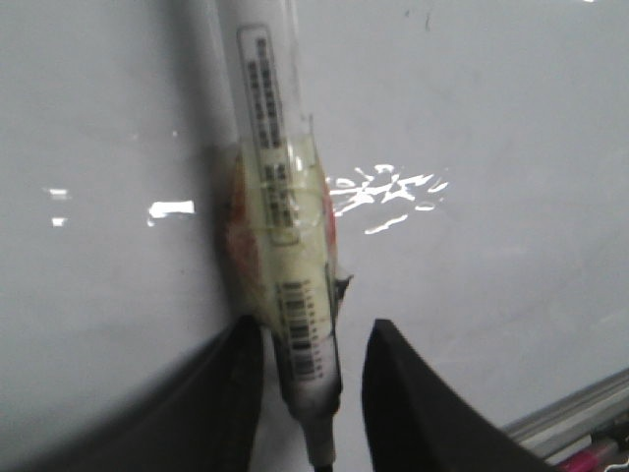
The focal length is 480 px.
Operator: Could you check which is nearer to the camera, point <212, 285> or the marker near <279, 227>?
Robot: the marker near <279, 227>
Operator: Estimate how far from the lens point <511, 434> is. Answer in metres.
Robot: roughly 0.189 m
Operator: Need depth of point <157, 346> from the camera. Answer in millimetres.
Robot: roughly 113 mm
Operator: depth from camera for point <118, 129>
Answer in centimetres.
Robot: roughly 10.4 cm
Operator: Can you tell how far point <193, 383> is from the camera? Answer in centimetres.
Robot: roughly 8.2 cm
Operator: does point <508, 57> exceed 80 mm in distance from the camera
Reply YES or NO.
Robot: YES
